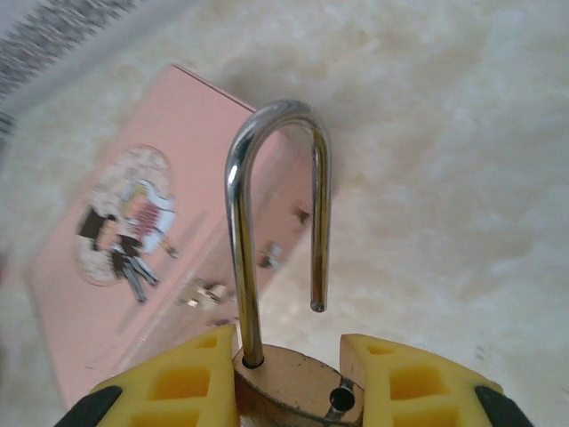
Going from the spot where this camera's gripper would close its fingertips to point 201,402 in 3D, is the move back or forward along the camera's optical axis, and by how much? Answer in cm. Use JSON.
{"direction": "back", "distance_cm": 3.4}

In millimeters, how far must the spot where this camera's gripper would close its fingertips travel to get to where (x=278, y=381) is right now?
28

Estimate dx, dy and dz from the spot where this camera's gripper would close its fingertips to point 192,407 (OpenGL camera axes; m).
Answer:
(-0.016, 0.004, 0.036)

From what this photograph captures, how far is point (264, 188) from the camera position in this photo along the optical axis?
8.93 inches

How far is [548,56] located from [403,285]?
182 mm

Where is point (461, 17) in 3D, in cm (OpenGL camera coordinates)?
(14.1, 15.9, -27.5)

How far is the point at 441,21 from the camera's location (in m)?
0.284

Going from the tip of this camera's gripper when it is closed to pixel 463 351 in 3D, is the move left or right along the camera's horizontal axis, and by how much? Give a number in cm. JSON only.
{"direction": "right", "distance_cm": 10.5}

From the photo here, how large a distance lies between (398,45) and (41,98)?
0.703 metres

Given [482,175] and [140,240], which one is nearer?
[482,175]

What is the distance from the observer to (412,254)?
23.7 cm

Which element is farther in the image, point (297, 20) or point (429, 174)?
point (297, 20)

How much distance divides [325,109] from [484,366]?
0.230 meters

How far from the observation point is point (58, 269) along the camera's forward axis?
0.299 meters

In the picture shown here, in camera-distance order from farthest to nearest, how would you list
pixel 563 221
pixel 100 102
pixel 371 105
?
pixel 100 102 → pixel 371 105 → pixel 563 221

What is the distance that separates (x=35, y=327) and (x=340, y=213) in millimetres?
426

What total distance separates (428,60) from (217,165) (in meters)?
0.190

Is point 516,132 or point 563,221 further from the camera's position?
point 516,132

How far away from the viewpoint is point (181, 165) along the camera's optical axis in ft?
0.845

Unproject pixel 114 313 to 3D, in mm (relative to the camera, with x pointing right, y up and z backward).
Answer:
(-119, -67, -243)

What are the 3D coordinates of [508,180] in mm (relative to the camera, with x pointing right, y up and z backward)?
(143, 24, -222)

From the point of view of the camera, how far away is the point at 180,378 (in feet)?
0.220

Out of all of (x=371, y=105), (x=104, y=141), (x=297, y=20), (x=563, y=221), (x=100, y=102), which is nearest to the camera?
(x=563, y=221)

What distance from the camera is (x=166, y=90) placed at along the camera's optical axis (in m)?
0.301

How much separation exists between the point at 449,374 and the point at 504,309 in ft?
0.551

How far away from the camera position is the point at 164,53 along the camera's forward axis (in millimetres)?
499

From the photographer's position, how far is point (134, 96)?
0.504 meters
